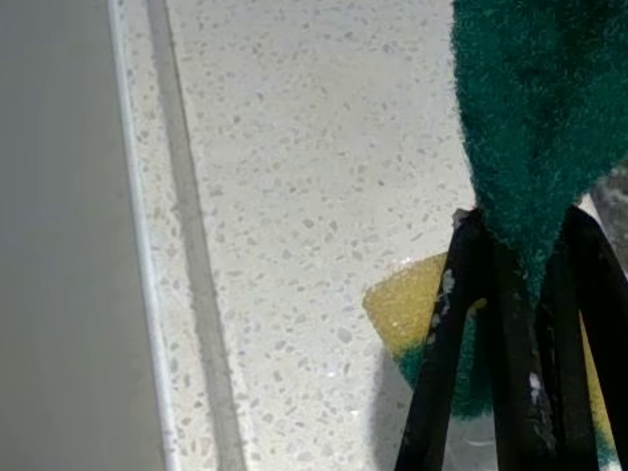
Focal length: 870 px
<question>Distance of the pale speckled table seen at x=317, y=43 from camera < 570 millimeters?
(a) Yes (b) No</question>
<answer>a</answer>
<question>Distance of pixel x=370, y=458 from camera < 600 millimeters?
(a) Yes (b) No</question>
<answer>a</answer>
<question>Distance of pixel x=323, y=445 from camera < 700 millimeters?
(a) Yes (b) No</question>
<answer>a</answer>
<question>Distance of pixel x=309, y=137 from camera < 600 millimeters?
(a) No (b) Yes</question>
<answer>b</answer>
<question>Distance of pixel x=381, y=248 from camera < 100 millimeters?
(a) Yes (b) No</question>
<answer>b</answer>
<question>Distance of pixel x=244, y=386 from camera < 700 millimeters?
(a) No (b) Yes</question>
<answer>b</answer>
